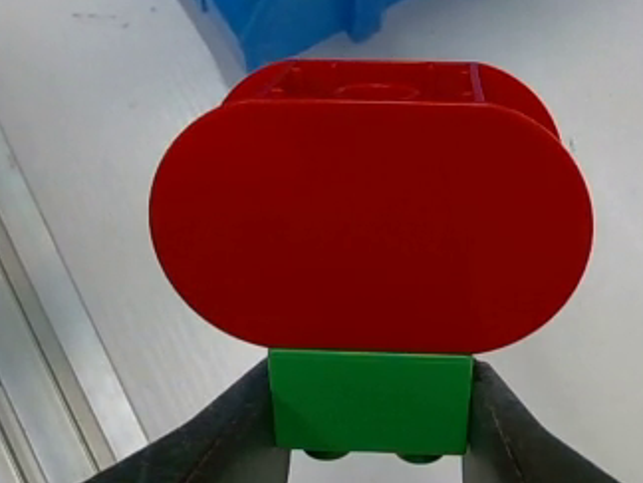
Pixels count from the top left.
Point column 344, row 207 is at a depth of 10.6 cm.
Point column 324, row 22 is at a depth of 37.6 cm.
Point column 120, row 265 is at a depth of 36.2 cm.
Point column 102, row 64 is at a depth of 39.3 cm.
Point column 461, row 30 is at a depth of 39.7 cm.
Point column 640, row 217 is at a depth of 36.6 cm.
